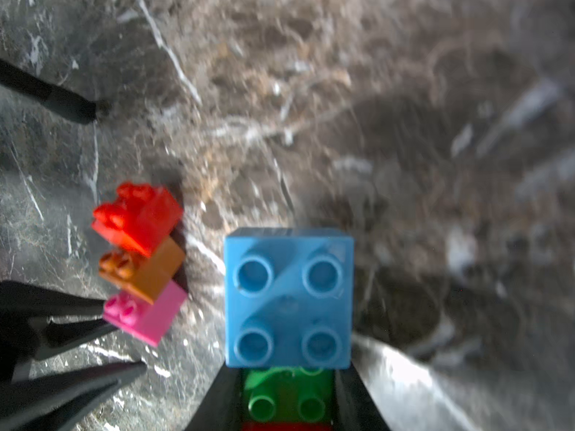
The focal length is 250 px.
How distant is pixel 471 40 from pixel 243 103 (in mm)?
88

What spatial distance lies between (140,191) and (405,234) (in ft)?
0.427

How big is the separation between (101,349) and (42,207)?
0.475ft

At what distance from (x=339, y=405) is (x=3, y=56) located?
385 mm

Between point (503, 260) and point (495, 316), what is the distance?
1.9 cm

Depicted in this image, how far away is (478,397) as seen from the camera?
91mm

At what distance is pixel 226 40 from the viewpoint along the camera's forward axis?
0.118 metres

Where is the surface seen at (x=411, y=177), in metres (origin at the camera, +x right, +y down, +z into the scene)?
(0.045, -0.013, 0.091)

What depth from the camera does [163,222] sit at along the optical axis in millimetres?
138

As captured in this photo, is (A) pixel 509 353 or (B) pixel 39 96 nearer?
(A) pixel 509 353

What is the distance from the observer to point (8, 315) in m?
0.139

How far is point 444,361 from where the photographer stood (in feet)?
0.309

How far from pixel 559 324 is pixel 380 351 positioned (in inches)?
2.26

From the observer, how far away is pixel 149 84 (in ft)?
0.480

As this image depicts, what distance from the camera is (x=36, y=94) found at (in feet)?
0.488

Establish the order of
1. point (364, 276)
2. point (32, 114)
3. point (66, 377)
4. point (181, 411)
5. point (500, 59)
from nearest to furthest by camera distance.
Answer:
point (500, 59) < point (364, 276) < point (66, 377) < point (181, 411) < point (32, 114)

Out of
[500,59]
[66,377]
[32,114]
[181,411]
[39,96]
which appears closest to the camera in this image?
[500,59]

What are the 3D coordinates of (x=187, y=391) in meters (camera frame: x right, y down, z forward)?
(-0.072, 0.118, 0.174)

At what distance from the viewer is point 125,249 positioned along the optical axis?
13.3 centimetres

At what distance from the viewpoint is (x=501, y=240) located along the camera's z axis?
0.082 m

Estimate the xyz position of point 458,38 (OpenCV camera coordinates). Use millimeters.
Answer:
(54, -52, 80)

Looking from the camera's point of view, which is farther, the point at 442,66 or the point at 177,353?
the point at 177,353

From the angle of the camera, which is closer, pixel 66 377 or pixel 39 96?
pixel 66 377
